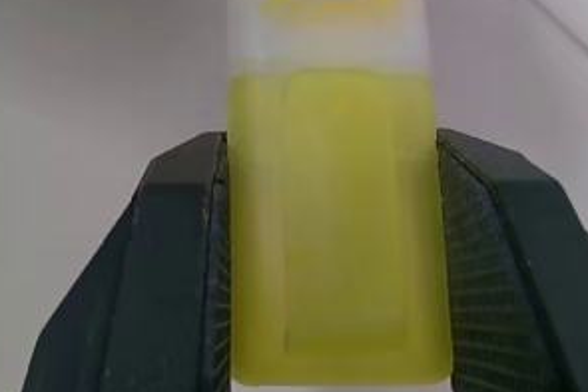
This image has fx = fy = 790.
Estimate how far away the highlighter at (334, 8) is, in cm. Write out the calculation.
True size: about 2.4 cm
Endpoints: (228, 11), (423, 7)
Size in pixels = sqrt((423 - 228)^2 + (11 - 7)^2) = 195 px
Distance from the camera = focal length * true size / size in pixels = 790 * 2.4 / 195 = 9.7 cm
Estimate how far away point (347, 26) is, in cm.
9.6
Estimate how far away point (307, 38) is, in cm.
9.5
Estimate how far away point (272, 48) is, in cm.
9.5
